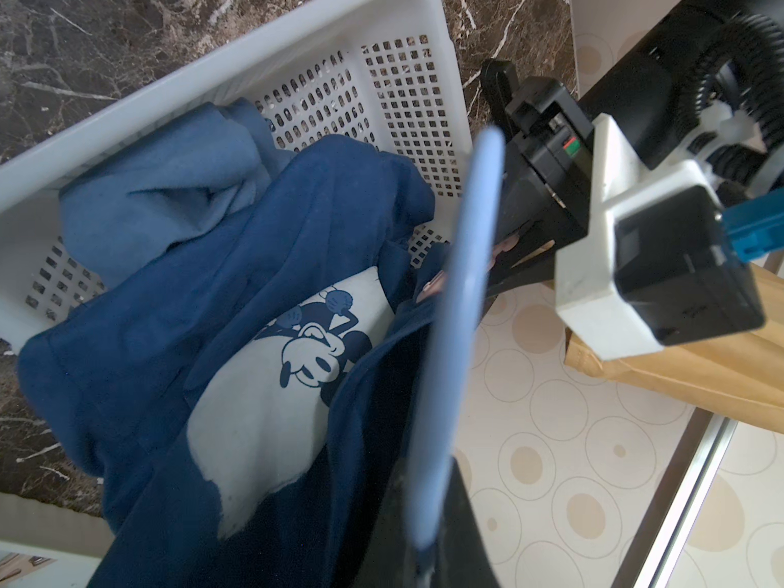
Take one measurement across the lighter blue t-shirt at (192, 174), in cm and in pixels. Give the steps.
Real size ≈ 15.1 cm
Endpoints: (67, 249), (269, 129)
Apparent size = √((269 - 67)² + (249 - 129)²) = 235 px
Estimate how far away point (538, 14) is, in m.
0.523
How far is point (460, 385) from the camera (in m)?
0.063
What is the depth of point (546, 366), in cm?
69.1
